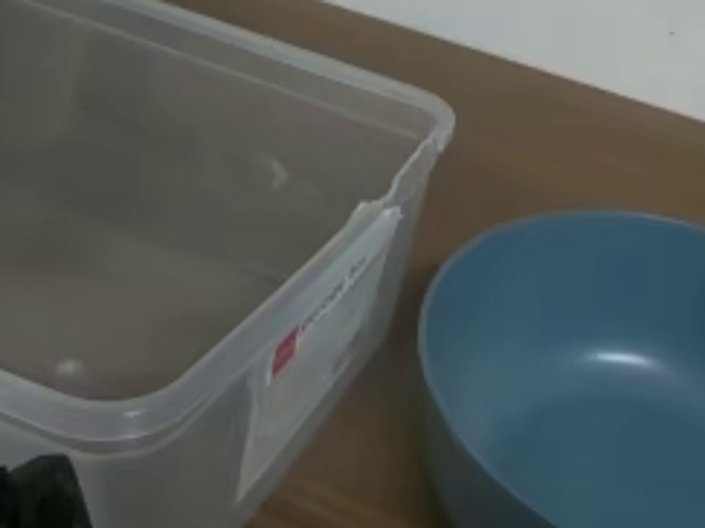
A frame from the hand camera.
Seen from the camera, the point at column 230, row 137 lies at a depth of 38 cm.
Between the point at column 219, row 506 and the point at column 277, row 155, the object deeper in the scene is the point at column 277, row 155.
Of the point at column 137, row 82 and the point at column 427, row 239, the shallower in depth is the point at column 137, row 82.
